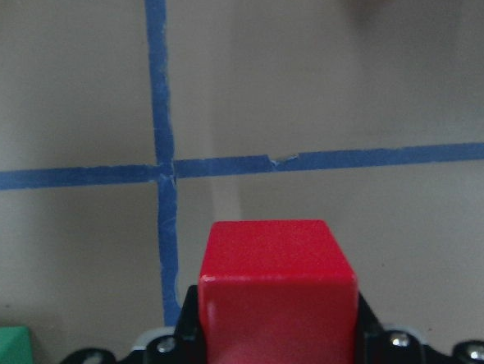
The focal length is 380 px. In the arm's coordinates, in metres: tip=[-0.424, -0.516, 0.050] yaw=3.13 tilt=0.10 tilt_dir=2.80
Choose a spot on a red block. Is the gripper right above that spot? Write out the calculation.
Red block: at (277, 283)
Spot straight below the gripper: (270, 304)
Error right in the picture ≈ -0.002 m
Error up in the picture ≈ 0.024 m
Picture right, in the arm's axes = (cos(yaw), sin(yaw)) = (cos(3.13), sin(3.13)) = (-1.000, 0.012)
Picture up, in the arm's axes = (-sin(yaw), cos(yaw)) = (-0.012, -1.000)
Move = error right * picture right + error up * picture up = -0.002 * (-1.000, 0.012) + 0.024 * (-0.012, -1.000) = (0.002, -0.024) m
Goal = tip + move = (-0.424, -0.516) + (0.002, -0.024) = (-0.422, -0.540) m
Length of the move = sqrt(0.002^2 + (-0.024)^2) = 0.024 m
Lined up (within 0.02 m)? 0.024 >= 0.02, so no
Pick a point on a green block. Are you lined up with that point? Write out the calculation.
Green block: at (6, 345)
Spot straight below the gripper: (270, 304)
Error right in the picture ≈ -0.129 m
Error up in the picture ≈ -0.032 m
Picture right, in the arm's axes = (cos(yaw), sin(yaw)) = (cos(3.13), sin(3.13)) = (-1.000, 0.012)
Picture up, in the arm's axes = (-sin(yaw), cos(yaw)) = (-0.012, -1.000)
Move = error right * picture right + error up * picture up = -0.129 * (-1.000, 0.012) + (-0.032) * (-0.012, -1.000) = (0.129, 0.030) m
Goal = tip + move = (-0.424, -0.516) + (0.129, 0.030) = (-0.295, -0.486) m
Length of the move = sqrt(0.129^2 + 0.030^2) = 0.132 m
Lined up (within 0.02 m)? 0.132 >= 0.02, so no
